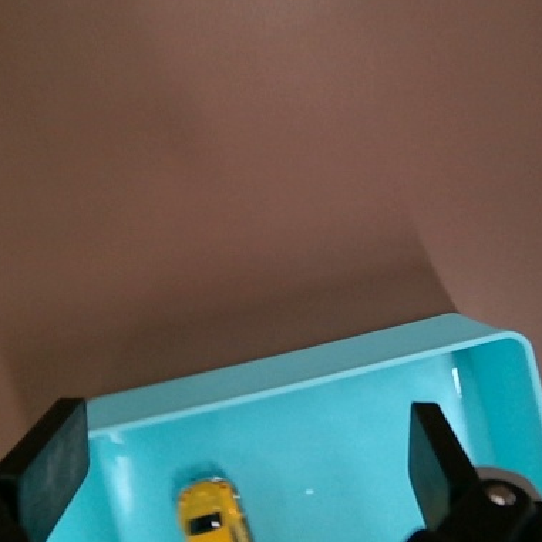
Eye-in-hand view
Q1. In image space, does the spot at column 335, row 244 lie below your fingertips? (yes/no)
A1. no

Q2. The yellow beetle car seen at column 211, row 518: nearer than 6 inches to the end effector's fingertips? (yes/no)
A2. no

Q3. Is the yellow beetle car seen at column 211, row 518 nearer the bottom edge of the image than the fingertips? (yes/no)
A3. yes

